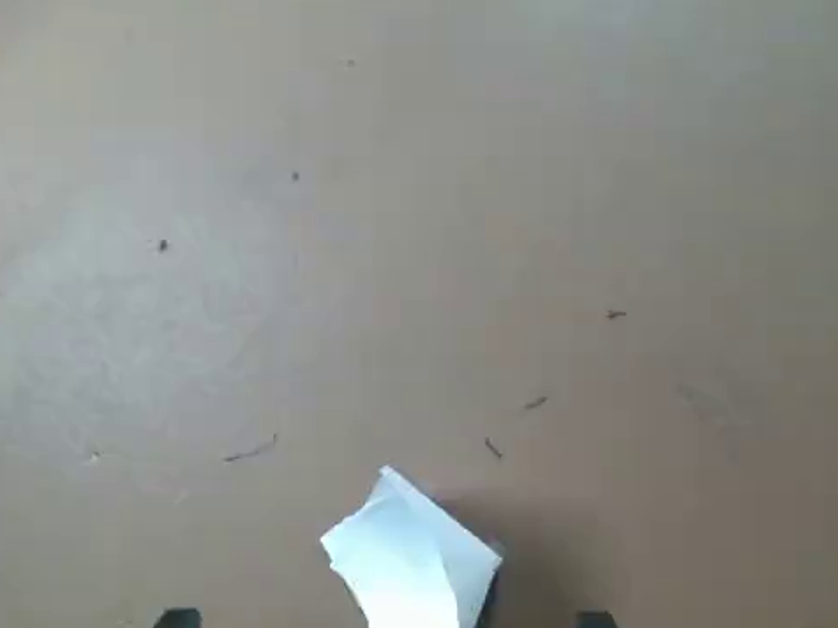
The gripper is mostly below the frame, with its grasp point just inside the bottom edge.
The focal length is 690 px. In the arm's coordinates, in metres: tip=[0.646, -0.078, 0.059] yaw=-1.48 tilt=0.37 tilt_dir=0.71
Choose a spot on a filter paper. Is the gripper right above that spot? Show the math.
Filter paper: pixel (419, 602)
Spot straight below the gripper: (421, 607)
Error right in the image ≈ -0.001 m
Error up in the image ≈ 0.001 m
Image right, in the arm's axes = (cos(yaw), sin(yaw)) = (cos(-1.48), sin(-1.48)) = (0.091, -0.996)
Image up, in the arm's axes = (-sin(yaw), cos(yaw)) = (0.996, 0.091)
Move = error right × image right + error up × image up = -0.001 × (0.091, -0.996) + 0.001 × (0.996, 0.091) = (0.001, 0.001) m
New position = tip + move = (0.646, -0.078) + (0.001, 0.001) = (0.647, -0.077) m
Length of the move = √(0.001² + 0.001²) = 0.001 m
Lined up (within 0.02 m)? 0.001 < 0.02, so yes
